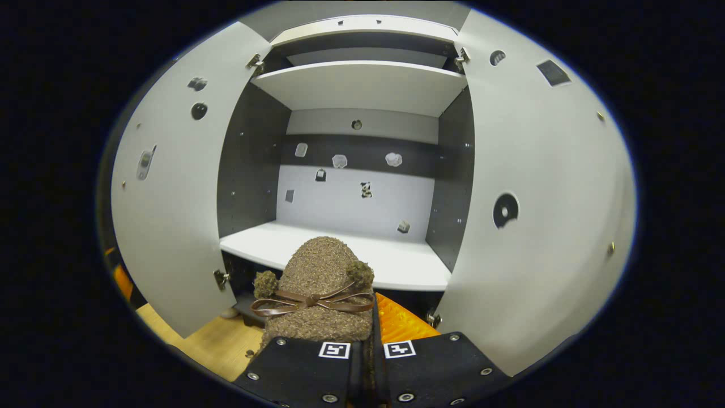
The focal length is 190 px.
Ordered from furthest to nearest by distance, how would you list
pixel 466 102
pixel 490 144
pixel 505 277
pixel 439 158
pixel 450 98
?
pixel 439 158, pixel 450 98, pixel 466 102, pixel 490 144, pixel 505 277

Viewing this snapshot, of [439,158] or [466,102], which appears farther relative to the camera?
[439,158]

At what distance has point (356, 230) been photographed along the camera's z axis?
0.560m

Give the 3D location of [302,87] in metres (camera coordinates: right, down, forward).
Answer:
(-0.162, -0.361, 0.356)

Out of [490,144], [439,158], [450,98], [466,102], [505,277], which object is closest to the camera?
[505,277]

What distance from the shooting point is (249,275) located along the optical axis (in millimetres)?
402

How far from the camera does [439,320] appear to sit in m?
0.233

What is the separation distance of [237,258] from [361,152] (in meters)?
0.486

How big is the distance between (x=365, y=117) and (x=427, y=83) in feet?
0.817

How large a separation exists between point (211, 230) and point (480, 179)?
1.622ft

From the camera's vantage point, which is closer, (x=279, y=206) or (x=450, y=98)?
(x=450, y=98)

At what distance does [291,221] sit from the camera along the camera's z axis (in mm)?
569

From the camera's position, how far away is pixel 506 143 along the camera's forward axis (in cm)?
14.9

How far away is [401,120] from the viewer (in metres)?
0.499

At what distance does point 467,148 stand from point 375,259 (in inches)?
12.34

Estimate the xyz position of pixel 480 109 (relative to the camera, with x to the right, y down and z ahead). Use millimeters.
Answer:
(179, -173, 195)

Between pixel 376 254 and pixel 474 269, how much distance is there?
22.8 centimetres

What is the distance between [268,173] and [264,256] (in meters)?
0.318

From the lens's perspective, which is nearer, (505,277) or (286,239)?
(505,277)

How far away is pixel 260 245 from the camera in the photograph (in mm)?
336

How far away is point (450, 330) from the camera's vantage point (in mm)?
191

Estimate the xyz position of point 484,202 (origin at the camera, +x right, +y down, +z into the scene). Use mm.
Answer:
(158, -9, 199)

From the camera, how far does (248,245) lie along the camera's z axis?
32.0cm
